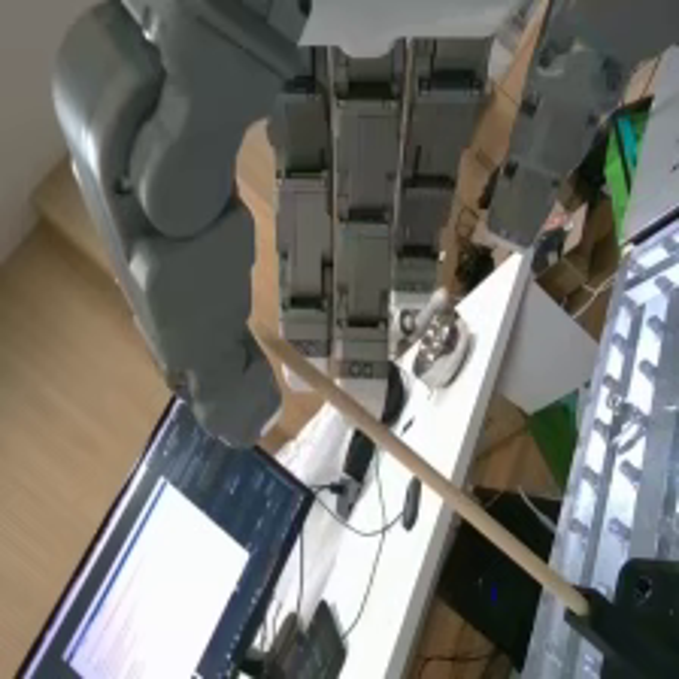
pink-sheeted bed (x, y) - Pink-sheeted bed not found.
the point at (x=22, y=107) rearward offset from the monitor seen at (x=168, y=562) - 1309 millimeters.
